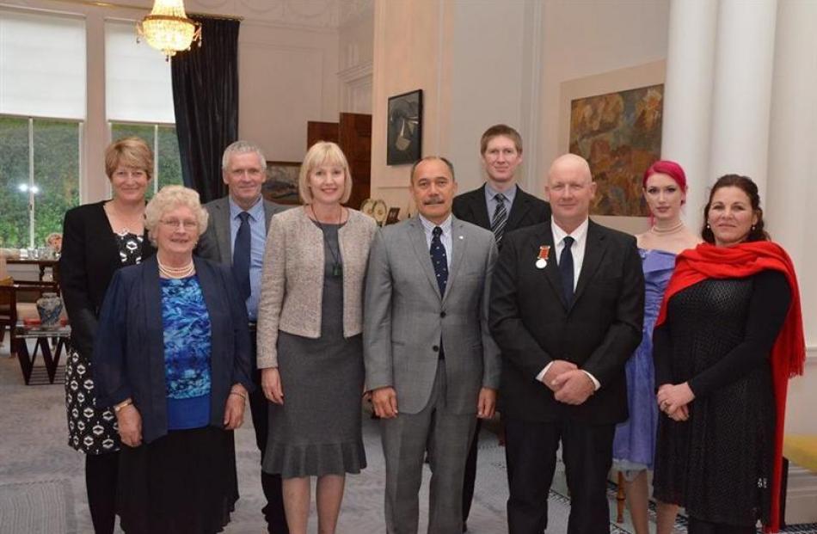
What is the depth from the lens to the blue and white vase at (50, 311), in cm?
704.7
